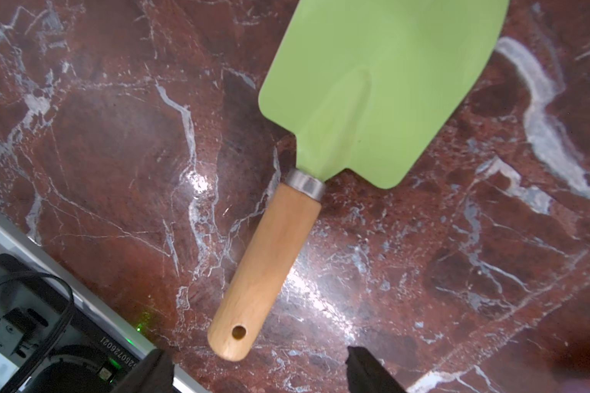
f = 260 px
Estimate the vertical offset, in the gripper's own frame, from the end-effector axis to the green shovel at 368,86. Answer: up: 8.5 centimeters
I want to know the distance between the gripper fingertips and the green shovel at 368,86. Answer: about 11.2 centimeters
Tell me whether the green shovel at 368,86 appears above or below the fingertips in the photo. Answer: above
